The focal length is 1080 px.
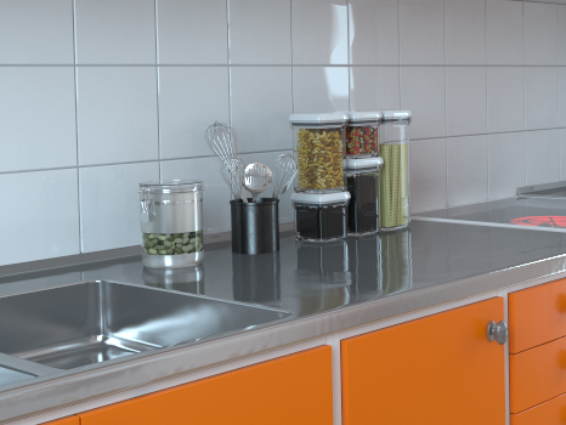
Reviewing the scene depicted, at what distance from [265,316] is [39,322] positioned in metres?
0.42

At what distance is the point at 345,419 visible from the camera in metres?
1.56

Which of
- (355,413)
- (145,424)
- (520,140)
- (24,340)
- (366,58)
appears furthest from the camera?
(520,140)

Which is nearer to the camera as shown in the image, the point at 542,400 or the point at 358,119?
the point at 542,400

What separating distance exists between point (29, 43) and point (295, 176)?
23.6 inches

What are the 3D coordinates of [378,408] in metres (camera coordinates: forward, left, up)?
(1.60, -0.14, -0.29)

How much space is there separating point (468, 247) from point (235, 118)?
57 cm

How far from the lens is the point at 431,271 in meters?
1.81

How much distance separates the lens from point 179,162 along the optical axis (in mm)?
2170

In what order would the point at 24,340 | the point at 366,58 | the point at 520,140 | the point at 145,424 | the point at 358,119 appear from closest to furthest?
the point at 145,424 < the point at 24,340 < the point at 358,119 < the point at 366,58 < the point at 520,140

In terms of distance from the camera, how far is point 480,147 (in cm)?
289

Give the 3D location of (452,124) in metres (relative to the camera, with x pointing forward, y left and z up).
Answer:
(2.80, -0.44, 0.23)

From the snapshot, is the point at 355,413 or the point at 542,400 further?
the point at 542,400

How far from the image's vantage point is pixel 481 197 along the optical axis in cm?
291

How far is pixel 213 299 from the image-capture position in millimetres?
1642

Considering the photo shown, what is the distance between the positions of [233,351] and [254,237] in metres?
0.67

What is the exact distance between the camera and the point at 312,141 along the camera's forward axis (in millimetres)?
2162

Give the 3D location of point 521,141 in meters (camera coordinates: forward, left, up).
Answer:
(3.03, -0.68, 0.20)

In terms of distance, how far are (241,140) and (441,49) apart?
734mm

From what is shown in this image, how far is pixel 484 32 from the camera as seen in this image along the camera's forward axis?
9.43ft

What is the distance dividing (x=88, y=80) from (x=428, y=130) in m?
1.03

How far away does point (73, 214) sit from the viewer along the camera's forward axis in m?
2.00

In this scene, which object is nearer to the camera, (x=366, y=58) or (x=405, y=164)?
(x=405, y=164)
